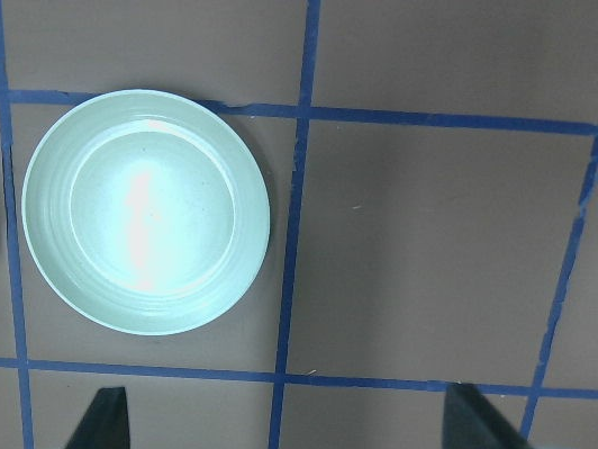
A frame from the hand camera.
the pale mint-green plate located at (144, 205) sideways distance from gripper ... Left: 4.0 in.
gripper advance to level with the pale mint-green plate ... 11.0 in.
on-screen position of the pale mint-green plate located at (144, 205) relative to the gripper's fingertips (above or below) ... Above.
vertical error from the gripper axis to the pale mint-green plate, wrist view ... Up: 1.3 in.
